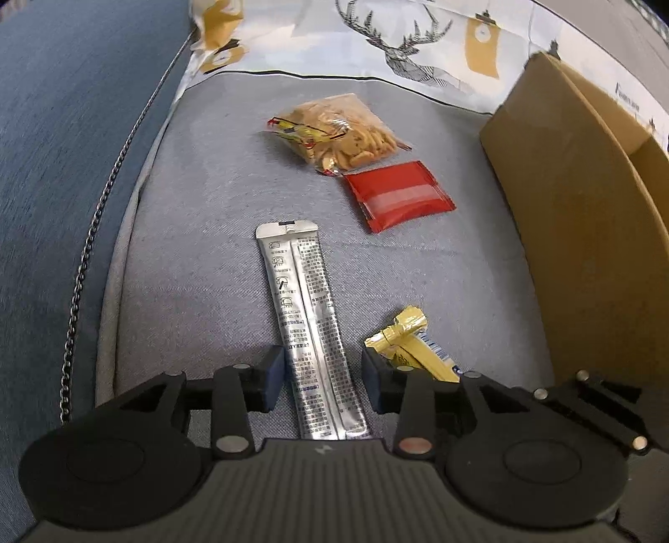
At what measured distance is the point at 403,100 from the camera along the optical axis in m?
0.287

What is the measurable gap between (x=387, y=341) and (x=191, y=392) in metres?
0.110

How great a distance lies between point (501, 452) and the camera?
5.2 cm

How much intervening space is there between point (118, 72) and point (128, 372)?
203 mm

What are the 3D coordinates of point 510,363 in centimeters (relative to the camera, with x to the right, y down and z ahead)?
(13.4, 6.1, 19.1)

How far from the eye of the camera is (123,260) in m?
0.180

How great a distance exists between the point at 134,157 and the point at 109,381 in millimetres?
168

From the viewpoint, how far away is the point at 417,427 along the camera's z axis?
0.215 feet

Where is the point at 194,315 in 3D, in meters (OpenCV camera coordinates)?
(-0.079, 0.022, 0.176)

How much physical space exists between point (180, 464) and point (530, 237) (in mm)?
286

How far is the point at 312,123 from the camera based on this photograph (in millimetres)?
198

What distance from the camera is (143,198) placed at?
8.09 inches

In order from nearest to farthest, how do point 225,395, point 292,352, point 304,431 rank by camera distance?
point 225,395, point 304,431, point 292,352

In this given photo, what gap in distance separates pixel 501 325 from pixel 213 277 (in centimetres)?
20.4

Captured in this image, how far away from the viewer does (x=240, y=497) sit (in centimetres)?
4.4

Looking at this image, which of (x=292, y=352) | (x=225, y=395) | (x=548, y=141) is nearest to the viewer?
(x=225, y=395)

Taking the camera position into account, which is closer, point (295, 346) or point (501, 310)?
point (295, 346)

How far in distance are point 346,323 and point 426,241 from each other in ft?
0.297

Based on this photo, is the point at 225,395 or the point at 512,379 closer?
the point at 225,395

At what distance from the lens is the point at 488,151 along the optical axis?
0.279 m

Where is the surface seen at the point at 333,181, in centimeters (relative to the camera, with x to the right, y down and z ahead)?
(0.6, -7.6, 23.1)

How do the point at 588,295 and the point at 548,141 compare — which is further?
the point at 548,141

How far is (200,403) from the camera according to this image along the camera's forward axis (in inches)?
3.44
